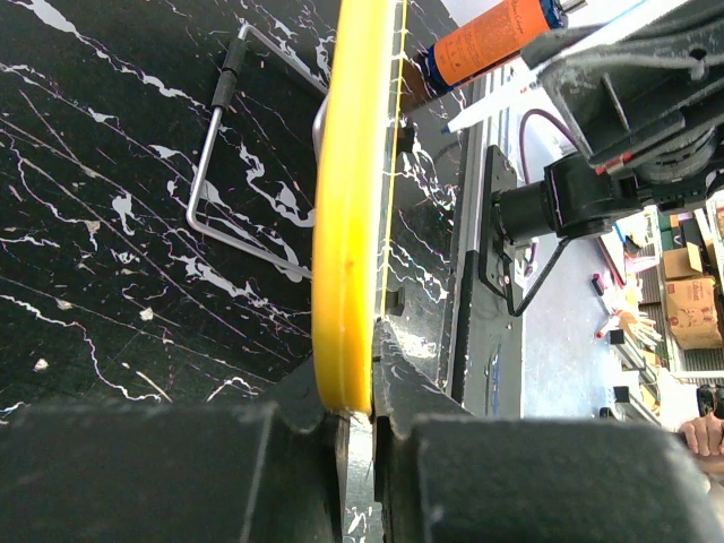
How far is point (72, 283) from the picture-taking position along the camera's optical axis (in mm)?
200

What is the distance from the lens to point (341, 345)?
6.1 cm

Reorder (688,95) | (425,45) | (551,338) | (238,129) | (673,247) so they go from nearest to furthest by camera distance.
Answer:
(688,95), (238,129), (425,45), (551,338), (673,247)

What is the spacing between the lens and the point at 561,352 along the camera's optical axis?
63.0cm

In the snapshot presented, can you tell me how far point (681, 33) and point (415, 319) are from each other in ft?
0.85

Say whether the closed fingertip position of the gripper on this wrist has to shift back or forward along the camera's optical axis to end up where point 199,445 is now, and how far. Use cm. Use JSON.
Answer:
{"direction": "back", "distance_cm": 11.3}

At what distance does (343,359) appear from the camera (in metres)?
0.06

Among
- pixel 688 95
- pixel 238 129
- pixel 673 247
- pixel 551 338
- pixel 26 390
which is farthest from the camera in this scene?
pixel 673 247

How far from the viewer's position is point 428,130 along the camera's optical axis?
18.36 inches

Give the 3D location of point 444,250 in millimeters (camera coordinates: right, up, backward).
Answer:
(81, 25, -448)

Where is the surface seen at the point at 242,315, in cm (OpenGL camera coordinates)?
(-7.2, -2.3, -26.2)

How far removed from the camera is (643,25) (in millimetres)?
207

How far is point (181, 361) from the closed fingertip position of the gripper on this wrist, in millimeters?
126

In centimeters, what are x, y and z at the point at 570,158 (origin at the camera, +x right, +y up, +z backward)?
(21.5, 12.1, -45.6)

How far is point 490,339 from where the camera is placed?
0.48 m

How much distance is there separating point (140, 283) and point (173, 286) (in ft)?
0.06

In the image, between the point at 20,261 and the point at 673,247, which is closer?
the point at 20,261

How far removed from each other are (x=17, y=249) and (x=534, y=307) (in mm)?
550

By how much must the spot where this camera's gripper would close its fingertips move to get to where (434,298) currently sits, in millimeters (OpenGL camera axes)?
(70, -2, -270)

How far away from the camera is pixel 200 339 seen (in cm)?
24.0

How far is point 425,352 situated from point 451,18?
43.8cm

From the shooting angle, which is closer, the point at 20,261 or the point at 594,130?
the point at 20,261

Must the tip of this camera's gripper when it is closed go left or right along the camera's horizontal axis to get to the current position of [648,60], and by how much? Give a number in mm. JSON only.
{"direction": "right", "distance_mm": 137}

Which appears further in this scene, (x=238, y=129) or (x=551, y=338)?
(x=551, y=338)

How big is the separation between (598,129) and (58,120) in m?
0.28

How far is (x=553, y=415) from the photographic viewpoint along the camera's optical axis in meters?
0.57

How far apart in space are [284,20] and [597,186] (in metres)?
0.33
